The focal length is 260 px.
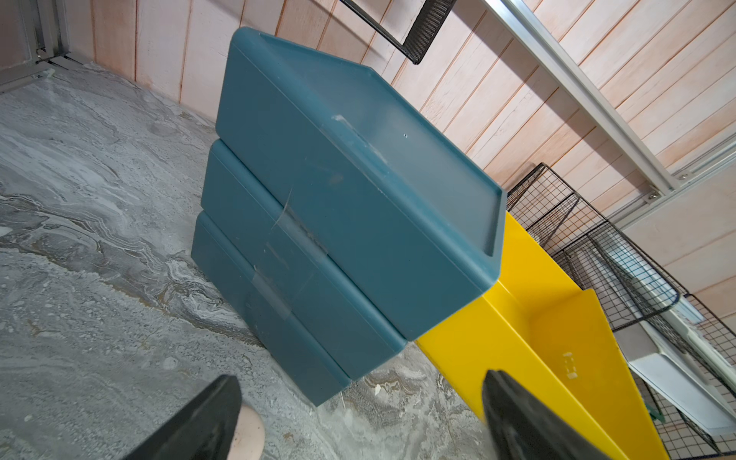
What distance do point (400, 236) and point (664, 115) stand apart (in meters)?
0.745

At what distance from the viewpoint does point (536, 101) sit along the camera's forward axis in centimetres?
50.3

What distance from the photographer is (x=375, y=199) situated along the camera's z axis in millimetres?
143

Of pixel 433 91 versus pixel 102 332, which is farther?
pixel 433 91

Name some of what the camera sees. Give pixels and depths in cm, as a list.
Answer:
- drawer cabinet (339, 199): 15.5 cm

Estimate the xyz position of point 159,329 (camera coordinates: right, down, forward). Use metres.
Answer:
(-0.182, 0.079, 0.232)

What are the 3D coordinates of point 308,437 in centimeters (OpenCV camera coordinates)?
(-4.9, 17.7, 24.0)

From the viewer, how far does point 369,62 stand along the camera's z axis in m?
0.448

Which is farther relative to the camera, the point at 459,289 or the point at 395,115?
the point at 395,115

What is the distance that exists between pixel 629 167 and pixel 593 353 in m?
0.636

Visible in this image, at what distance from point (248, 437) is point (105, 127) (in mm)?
392

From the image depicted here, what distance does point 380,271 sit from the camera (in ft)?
0.516

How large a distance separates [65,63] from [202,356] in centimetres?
47.1

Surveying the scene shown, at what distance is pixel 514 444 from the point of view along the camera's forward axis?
0.080 metres

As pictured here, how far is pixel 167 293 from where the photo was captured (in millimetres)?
253

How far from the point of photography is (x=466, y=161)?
0.263 meters

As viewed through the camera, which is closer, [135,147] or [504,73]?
[135,147]

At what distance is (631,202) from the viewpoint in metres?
0.655
